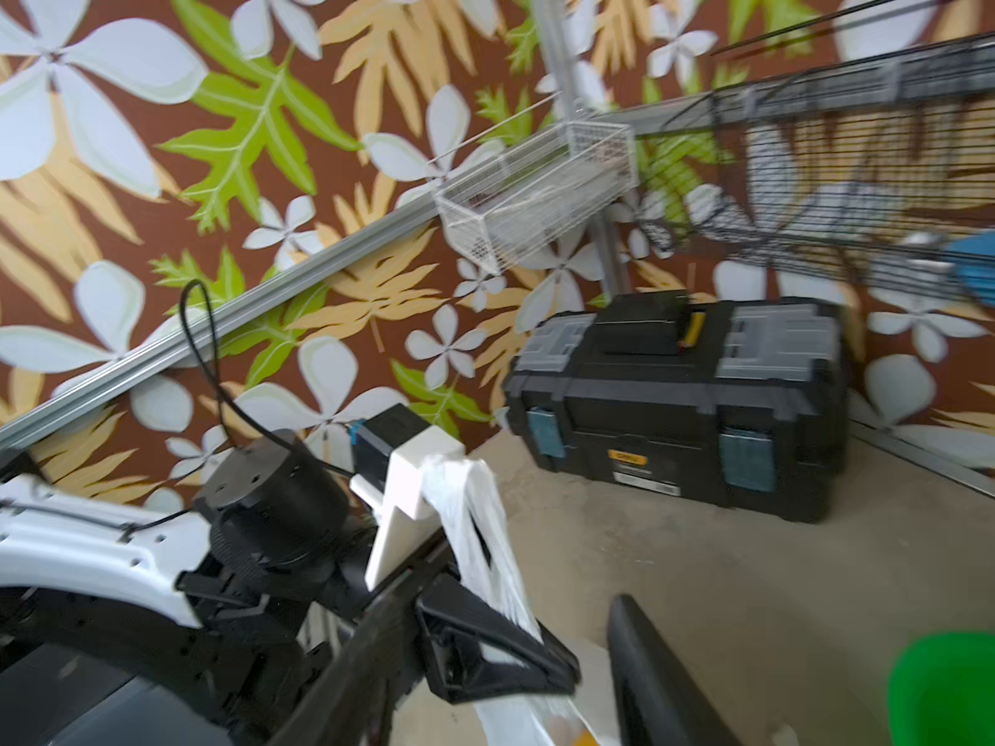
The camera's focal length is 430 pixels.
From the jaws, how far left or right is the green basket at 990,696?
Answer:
right by 0.344 m
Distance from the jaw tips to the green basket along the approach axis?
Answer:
0.115 m
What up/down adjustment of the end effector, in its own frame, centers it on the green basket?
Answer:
down by 0.234 m
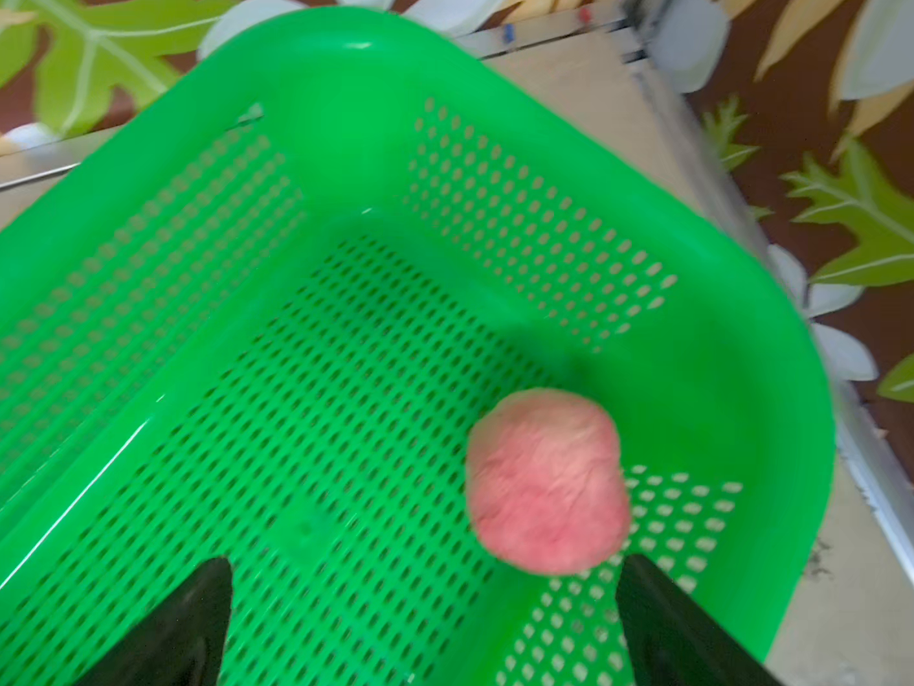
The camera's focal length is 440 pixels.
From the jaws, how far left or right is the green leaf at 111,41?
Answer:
left by 0.184 m
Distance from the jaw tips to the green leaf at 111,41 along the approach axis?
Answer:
0.233 m
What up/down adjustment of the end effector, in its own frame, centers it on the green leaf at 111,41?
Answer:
up by 0.117 m
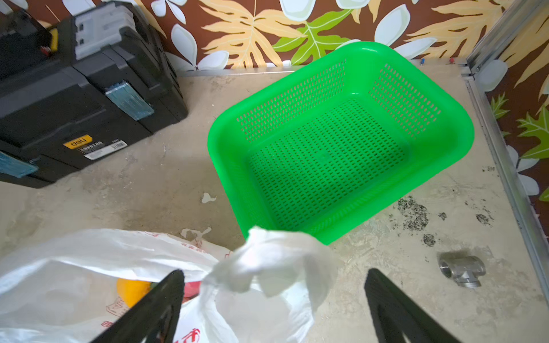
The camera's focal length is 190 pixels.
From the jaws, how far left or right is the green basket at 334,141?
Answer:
right by 0.125 m
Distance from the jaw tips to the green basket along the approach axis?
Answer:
0.325 m
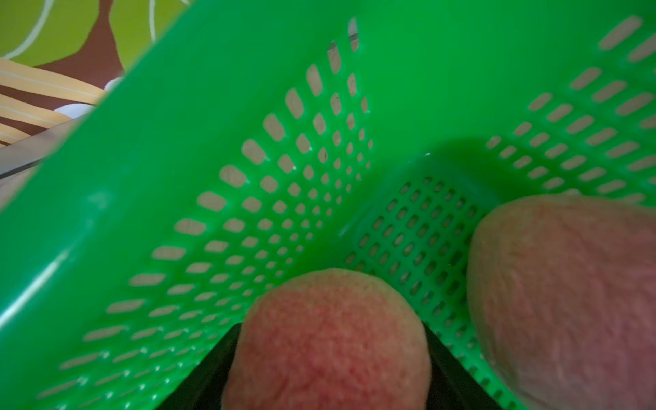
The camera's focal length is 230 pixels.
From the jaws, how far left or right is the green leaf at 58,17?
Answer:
left by 0.156 m
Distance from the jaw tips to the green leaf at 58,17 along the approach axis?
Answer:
0.099 m
